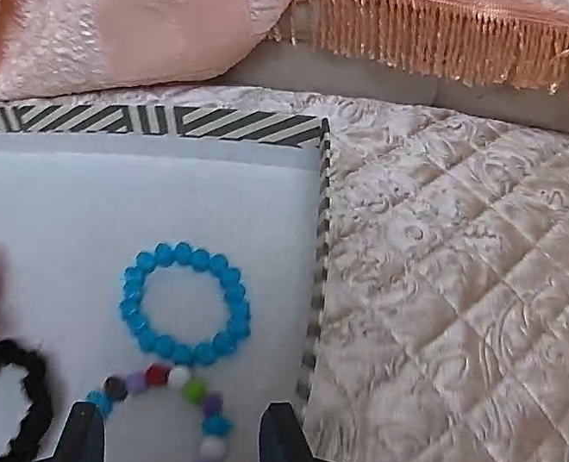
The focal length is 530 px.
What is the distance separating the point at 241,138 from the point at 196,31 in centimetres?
8.1

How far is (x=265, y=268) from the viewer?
0.825 ft

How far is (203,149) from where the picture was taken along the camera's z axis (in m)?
0.29

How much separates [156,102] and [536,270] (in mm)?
263

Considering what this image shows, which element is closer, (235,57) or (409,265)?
(409,265)

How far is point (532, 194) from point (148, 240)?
221mm

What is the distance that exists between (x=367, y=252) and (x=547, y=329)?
0.10m

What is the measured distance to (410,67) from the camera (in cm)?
30.7

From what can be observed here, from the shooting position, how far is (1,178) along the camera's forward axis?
0.29 metres

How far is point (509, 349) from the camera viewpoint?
0.747ft

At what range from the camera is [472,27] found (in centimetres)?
27.9

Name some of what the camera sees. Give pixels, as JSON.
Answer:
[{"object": "multicolored bead bracelet", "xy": [169, 450]}, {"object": "blue bead bracelet", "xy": [186, 303]}]

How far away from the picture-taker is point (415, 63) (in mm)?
305

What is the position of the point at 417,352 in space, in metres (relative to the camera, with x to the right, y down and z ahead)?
(0.060, 0.052, 0.227)

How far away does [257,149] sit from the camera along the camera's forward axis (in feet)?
0.95

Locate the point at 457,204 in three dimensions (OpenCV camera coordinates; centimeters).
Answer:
(9.6, -1.6, 28.5)

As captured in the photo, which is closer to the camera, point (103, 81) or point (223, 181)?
point (223, 181)

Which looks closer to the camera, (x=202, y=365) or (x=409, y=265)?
(x=202, y=365)
